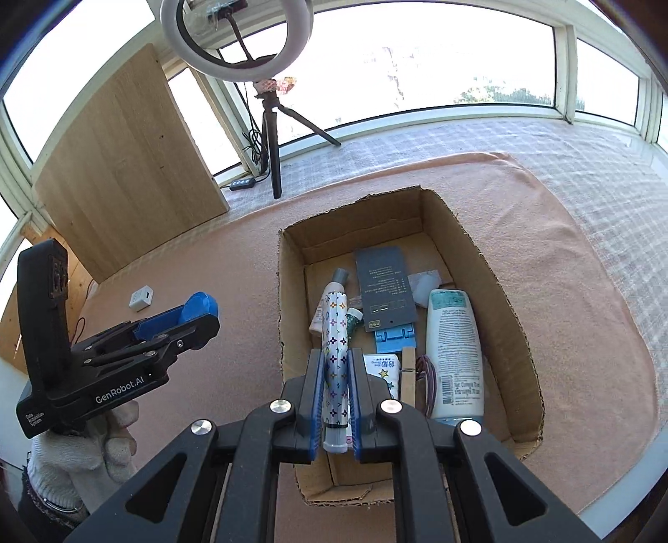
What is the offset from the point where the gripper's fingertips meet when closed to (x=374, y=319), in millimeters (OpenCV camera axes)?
(35, -9, 109)

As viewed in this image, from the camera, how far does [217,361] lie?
278 millimetres

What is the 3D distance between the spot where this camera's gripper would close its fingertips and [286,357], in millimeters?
74

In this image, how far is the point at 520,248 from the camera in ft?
0.798

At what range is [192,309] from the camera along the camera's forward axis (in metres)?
0.191

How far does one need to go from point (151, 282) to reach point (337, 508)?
50.1cm

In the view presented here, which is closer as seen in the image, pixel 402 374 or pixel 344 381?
pixel 344 381

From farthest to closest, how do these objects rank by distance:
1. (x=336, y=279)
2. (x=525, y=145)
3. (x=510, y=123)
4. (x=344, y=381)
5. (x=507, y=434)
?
1. (x=510, y=123)
2. (x=525, y=145)
3. (x=336, y=279)
4. (x=507, y=434)
5. (x=344, y=381)

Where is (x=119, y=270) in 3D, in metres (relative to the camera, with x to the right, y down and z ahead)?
(-0.597, -0.056, 0.527)

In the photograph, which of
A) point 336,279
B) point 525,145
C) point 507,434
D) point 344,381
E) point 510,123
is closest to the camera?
point 344,381

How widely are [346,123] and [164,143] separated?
39.7 cm

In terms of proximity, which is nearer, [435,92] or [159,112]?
[159,112]

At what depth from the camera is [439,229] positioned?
0.250 m

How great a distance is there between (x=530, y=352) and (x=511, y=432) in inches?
3.03

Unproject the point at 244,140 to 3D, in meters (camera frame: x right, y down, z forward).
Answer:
(-0.187, -0.310, 0.447)

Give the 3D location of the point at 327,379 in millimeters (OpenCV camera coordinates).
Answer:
(-4, 40, 113)

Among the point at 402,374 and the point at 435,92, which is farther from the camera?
the point at 435,92

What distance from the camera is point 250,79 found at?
293mm

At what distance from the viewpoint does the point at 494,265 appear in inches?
9.60

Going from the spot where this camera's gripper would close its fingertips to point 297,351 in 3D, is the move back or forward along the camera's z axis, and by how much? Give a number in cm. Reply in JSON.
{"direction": "forward", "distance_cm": 8.5}

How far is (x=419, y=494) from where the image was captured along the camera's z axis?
42 mm

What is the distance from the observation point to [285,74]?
313 millimetres

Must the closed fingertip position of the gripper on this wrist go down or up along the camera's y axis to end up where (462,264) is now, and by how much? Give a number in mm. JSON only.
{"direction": "up", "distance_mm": 60}

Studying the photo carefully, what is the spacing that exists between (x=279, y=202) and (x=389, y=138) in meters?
0.271

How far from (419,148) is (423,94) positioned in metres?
0.196

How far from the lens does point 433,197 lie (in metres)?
0.238

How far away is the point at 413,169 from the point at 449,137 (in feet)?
0.527
